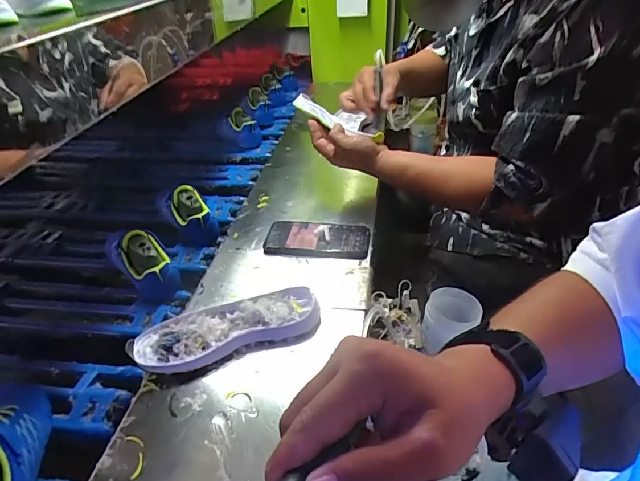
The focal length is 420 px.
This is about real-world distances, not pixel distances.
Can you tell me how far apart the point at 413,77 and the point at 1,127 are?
795 millimetres

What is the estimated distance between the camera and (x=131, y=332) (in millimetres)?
584

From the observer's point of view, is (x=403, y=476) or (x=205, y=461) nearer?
(x=403, y=476)

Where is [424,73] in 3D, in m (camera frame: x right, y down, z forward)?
(0.206, -0.329, 0.825)

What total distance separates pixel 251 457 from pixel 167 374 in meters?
0.141

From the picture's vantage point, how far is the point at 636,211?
329 mm

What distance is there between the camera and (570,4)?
1.557 feet

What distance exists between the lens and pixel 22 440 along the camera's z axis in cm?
40.8

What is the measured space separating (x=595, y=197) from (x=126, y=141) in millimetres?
1066

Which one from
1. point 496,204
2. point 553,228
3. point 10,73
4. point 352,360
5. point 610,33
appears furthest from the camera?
point 10,73

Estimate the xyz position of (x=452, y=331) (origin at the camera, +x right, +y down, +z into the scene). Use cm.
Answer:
(17.1, 11.8, 54.1)

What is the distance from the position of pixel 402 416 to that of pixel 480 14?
0.731m

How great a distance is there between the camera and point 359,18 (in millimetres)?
1162

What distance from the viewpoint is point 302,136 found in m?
1.002

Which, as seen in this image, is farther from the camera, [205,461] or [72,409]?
[72,409]

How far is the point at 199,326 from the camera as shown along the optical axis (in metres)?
0.496

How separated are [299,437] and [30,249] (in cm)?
75.3

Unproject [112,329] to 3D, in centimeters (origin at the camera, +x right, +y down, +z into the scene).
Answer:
(-29.0, 12.4, 58.5)

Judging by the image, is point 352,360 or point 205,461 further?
point 205,461

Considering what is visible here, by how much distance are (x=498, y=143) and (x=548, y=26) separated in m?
0.145

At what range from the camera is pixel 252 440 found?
408 mm

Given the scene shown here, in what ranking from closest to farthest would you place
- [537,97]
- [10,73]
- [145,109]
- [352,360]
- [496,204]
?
[352,360]
[537,97]
[496,204]
[10,73]
[145,109]

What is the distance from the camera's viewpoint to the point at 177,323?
507mm
